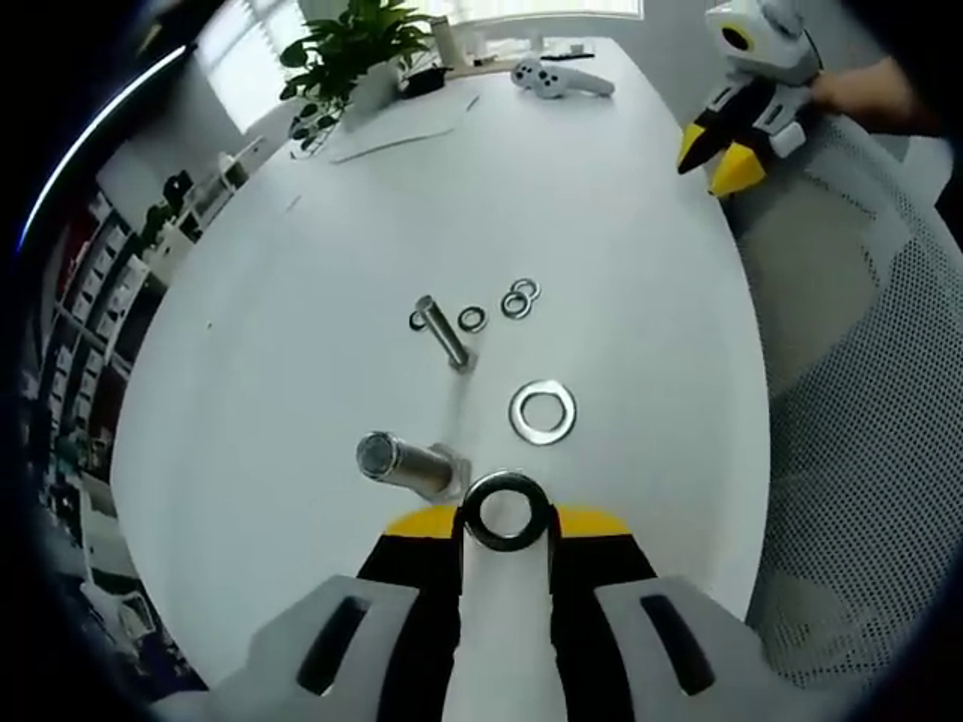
the washer seen at (536, 436) z-depth: 6 in
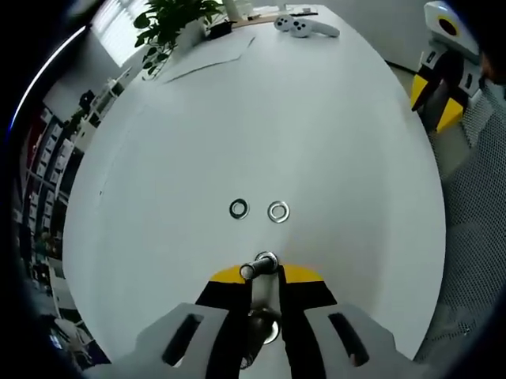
the washer seen at (278, 204) z-depth: 6 in
